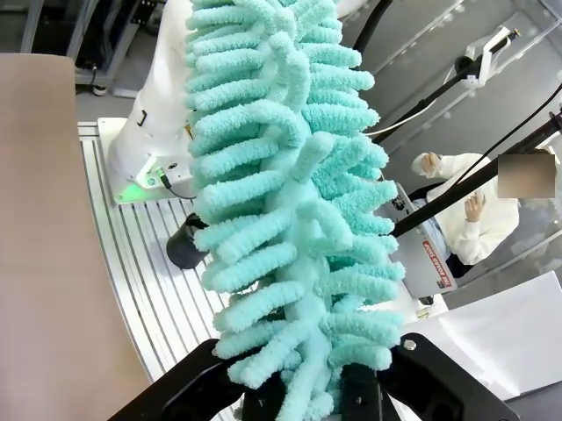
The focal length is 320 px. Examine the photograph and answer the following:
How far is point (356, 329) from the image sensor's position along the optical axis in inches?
3.99

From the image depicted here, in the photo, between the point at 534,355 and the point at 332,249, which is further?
the point at 534,355

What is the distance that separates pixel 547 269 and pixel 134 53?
11.111 feet

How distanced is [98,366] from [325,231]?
37.0cm

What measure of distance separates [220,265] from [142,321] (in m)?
0.514

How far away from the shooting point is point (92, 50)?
5.180 ft

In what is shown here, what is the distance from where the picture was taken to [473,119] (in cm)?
178.6

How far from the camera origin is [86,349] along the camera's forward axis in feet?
1.048

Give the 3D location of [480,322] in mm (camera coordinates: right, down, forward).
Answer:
(387, 207, 506)

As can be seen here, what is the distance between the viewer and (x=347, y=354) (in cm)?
10.1

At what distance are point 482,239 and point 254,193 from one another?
1.501 metres

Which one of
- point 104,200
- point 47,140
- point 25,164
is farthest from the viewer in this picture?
point 104,200

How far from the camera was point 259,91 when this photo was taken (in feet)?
0.390

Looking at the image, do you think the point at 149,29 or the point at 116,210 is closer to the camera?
the point at 116,210

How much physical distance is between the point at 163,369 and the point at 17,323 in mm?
289

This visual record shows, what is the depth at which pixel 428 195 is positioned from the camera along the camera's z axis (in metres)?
1.482

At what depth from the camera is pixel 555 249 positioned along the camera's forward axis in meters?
1.609

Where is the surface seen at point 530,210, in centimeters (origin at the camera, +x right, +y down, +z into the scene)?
(168.8, -3.5, 167.8)

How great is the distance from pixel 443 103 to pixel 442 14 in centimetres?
66.0

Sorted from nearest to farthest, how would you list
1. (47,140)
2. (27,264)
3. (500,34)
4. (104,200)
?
(27,264) → (47,140) → (104,200) → (500,34)

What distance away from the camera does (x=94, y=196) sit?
57.1cm

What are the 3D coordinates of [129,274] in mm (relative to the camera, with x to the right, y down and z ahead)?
(-288, 114, 551)

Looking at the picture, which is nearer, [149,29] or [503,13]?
[503,13]
